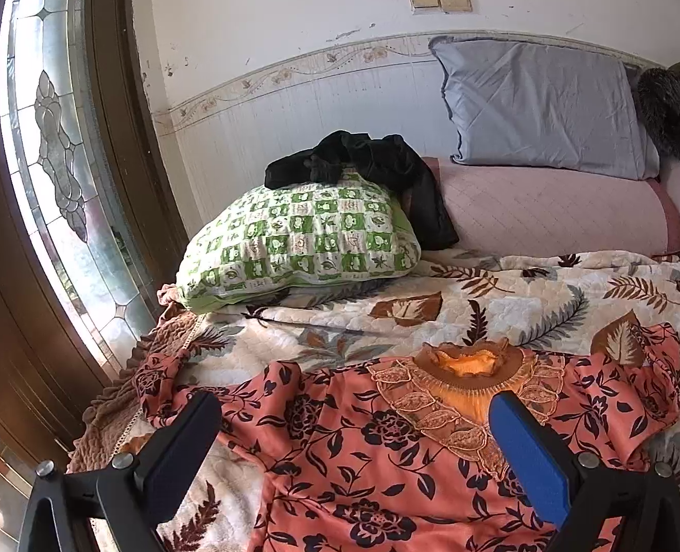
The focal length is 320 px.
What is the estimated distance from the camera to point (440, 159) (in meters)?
0.812

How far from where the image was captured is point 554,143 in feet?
1.988

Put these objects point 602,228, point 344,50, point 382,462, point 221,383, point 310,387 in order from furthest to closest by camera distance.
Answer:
point 344,50 → point 602,228 → point 221,383 → point 310,387 → point 382,462

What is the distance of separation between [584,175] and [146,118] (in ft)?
4.546

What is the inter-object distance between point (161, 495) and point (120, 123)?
1191 mm

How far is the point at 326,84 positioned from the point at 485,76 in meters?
0.461

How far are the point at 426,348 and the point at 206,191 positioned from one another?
3.459 feet

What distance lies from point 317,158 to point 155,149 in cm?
74.3

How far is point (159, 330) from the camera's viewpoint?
62.0 centimetres

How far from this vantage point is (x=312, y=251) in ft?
1.906

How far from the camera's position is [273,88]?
0.877 m

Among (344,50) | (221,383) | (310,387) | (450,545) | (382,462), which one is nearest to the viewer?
(450,545)

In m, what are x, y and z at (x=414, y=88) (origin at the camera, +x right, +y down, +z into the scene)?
(0.206, -0.542, 0.774)

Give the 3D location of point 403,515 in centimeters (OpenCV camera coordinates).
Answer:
(5.9, 22.5, 23.1)

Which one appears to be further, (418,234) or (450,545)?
(418,234)

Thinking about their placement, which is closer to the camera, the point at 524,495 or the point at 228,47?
the point at 524,495

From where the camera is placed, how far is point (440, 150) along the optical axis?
0.843 metres

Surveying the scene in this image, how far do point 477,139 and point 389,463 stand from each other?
2.361ft

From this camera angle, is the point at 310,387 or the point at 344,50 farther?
the point at 344,50

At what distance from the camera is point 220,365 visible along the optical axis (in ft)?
1.684

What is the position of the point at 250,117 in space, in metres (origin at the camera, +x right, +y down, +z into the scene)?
(-0.304, -0.539, 0.943)

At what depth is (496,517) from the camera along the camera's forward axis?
212 mm

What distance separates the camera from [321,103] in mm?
867
